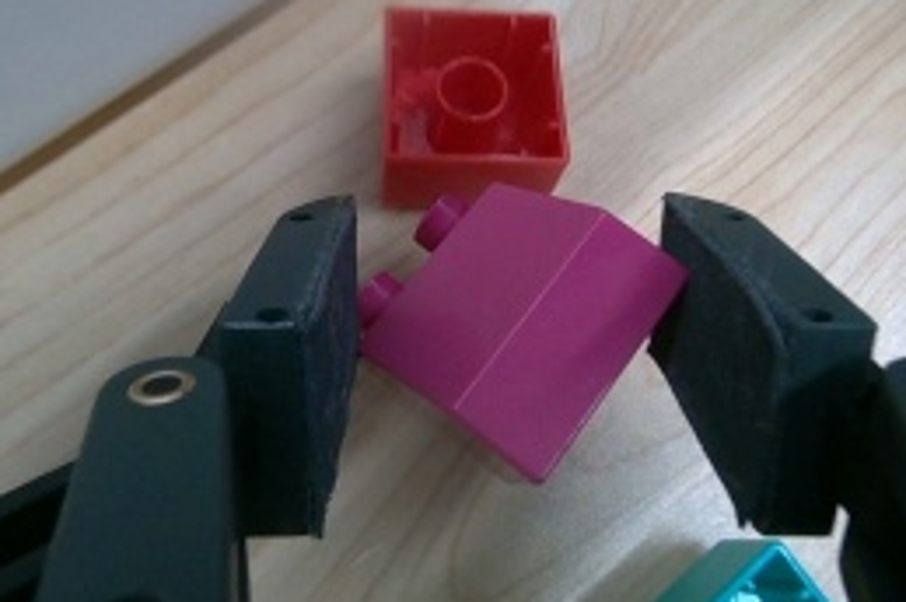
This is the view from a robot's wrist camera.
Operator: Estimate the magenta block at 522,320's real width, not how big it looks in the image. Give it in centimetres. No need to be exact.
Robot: Approximately 3 cm
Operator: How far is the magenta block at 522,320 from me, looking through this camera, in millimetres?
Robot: Approximately 89 mm
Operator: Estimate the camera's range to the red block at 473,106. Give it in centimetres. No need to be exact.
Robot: Approximately 13 cm
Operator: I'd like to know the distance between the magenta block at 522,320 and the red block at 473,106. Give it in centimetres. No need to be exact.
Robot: Approximately 6 cm
